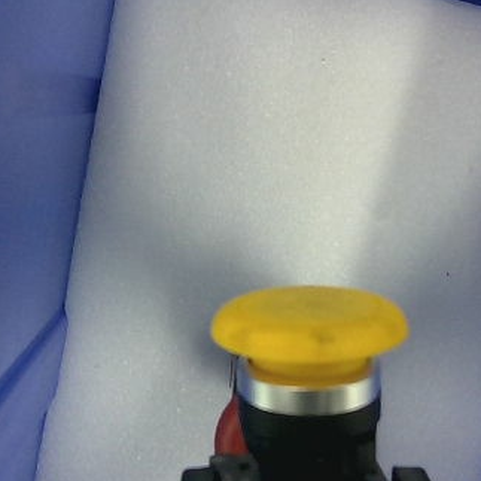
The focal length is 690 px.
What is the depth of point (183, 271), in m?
0.248
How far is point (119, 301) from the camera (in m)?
0.249
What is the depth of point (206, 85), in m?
0.233
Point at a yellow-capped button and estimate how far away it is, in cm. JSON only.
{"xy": [313, 337], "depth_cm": 15.0}
